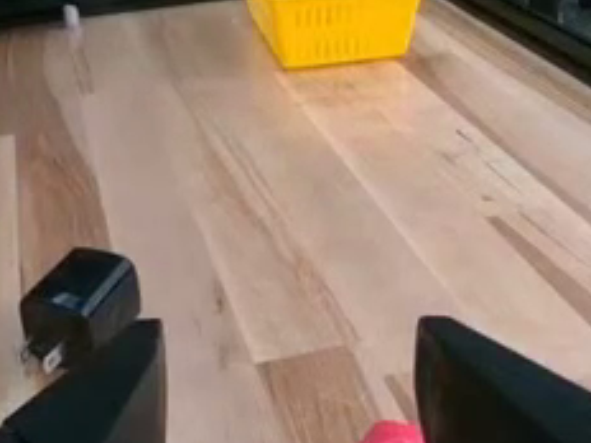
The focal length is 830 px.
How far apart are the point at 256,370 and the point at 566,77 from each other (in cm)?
35.8

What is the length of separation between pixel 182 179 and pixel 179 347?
5.92 inches

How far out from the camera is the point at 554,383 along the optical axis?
0.087 metres

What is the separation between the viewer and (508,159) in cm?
47.4

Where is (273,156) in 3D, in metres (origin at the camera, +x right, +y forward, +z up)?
(-0.014, 0.482, 0.038)

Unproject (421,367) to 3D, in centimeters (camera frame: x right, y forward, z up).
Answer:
(1.5, 10.5, -1.8)

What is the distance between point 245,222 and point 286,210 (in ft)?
0.077

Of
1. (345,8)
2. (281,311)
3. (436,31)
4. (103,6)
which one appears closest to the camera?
(281,311)

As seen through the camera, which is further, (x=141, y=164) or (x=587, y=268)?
(x=141, y=164)

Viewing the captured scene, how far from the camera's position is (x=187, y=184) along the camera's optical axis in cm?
45.7

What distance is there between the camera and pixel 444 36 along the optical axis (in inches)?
25.98

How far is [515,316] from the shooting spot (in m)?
0.349

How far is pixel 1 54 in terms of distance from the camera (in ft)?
2.158

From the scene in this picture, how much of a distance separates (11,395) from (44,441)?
0.261m

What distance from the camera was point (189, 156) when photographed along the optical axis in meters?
0.485

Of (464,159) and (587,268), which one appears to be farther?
(464,159)

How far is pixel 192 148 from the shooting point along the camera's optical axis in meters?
0.496

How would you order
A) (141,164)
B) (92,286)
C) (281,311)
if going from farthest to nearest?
(141,164)
(281,311)
(92,286)

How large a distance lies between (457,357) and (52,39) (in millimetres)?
659

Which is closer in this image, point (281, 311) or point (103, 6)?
point (281, 311)

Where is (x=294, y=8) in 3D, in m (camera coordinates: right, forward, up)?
(-0.002, 0.574, 0.148)

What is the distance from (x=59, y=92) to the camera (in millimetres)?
582

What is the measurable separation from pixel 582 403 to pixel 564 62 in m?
0.561
